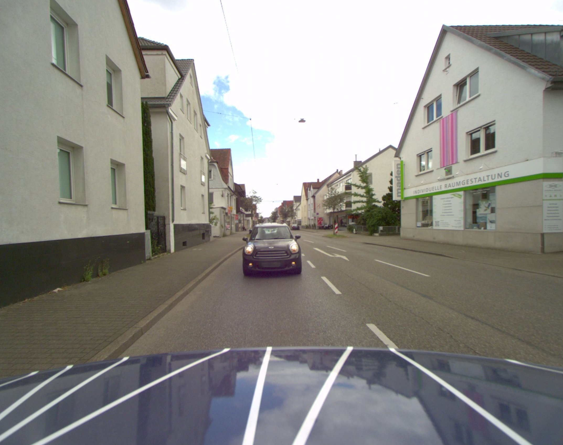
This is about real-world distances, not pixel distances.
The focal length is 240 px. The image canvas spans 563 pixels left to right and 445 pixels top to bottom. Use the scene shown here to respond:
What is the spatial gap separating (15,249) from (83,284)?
186cm

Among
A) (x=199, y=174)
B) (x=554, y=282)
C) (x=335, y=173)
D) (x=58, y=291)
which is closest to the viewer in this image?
(x=58, y=291)

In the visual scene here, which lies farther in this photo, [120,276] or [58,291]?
[120,276]

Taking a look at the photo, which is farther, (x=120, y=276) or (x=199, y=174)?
(x=199, y=174)

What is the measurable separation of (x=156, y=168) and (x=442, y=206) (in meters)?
16.6

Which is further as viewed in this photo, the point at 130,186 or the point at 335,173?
the point at 335,173

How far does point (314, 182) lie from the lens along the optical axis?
5538 centimetres

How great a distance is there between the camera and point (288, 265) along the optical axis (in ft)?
22.4

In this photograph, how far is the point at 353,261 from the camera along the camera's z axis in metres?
9.83

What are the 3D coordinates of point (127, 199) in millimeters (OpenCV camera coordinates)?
(-5325, -791, 7969)

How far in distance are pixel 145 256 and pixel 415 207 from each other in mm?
17653

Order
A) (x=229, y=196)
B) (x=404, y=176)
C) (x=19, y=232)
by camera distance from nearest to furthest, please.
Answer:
(x=19, y=232)
(x=404, y=176)
(x=229, y=196)

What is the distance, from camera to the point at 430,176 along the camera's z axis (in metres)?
16.4

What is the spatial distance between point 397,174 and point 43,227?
20.3 meters

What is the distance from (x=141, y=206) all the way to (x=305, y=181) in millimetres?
58333

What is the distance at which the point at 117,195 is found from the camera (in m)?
7.61

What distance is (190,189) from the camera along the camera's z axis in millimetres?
14913

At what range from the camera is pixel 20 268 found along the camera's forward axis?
422 cm

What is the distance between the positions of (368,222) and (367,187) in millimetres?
8992

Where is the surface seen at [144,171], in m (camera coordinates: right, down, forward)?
(-5.93, -2.19, 10.05)

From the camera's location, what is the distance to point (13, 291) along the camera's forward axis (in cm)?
408

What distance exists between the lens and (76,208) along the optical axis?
5810mm

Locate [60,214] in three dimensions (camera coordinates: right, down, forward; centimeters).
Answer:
(-502, -17, 516)
